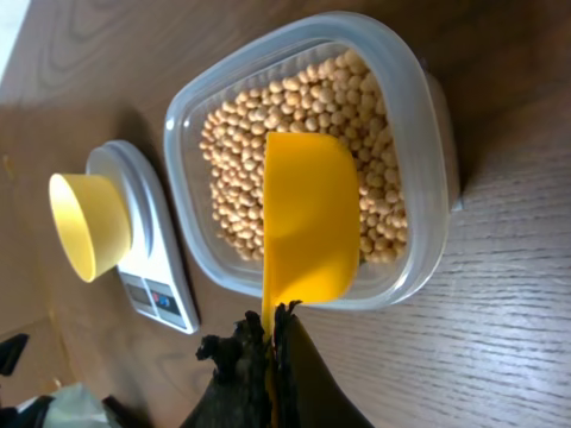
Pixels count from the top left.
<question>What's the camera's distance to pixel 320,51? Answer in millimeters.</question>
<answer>Roughly 153 mm from the viewpoint.</answer>
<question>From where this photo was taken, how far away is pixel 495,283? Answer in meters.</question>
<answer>The depth is 0.191 m.</answer>
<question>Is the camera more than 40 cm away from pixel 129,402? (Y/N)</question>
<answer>Y.</answer>
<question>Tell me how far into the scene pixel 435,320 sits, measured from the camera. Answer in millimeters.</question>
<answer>219 mm.</answer>
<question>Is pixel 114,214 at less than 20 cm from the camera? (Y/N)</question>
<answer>N.</answer>
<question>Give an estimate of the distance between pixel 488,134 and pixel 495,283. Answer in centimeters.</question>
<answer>They're about 7.1 cm apart.</answer>
